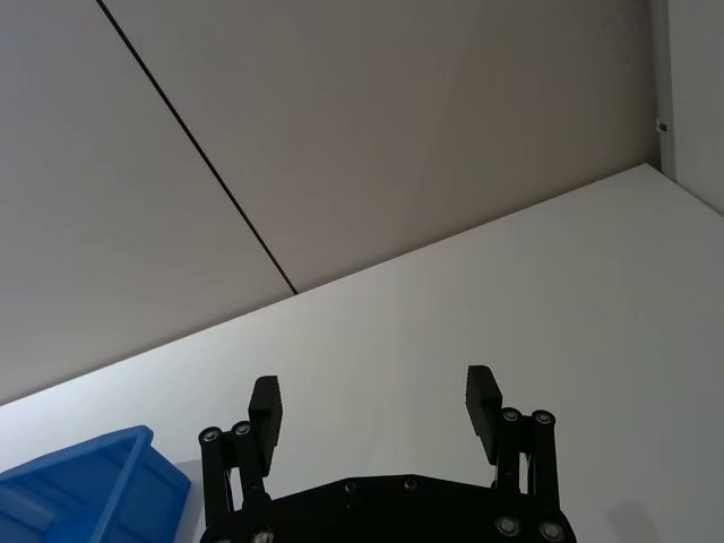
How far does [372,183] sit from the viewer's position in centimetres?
48.3

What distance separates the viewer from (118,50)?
0.401m

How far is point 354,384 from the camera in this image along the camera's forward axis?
1.324 ft

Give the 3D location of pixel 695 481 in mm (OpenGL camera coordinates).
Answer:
(183, -114, -241)

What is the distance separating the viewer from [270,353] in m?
0.489

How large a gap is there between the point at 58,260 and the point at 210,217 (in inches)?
8.12

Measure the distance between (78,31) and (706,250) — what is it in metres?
0.560

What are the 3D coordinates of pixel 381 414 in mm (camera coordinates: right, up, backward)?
(18, -117, -365)

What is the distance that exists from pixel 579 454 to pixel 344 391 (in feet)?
0.645

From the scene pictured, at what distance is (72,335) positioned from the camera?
61.0 centimetres

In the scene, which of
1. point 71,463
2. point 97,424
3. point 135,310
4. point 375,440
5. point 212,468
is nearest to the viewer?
point 212,468

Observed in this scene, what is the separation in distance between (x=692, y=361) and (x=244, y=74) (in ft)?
1.399

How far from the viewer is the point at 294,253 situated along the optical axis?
537mm

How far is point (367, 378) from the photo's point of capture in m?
0.402

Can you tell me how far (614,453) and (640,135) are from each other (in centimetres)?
33.6

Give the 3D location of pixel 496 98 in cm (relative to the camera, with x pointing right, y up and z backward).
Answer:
(13.2, 16.8, -42.9)

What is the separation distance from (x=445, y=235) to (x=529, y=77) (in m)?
0.188

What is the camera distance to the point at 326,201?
0.496 meters

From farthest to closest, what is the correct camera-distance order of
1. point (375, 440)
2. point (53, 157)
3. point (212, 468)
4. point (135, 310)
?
1. point (135, 310)
2. point (53, 157)
3. point (375, 440)
4. point (212, 468)

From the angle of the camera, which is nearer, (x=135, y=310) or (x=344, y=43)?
(x=344, y=43)

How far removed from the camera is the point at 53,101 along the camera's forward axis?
0.427m

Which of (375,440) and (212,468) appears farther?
(375,440)

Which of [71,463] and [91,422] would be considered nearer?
[71,463]
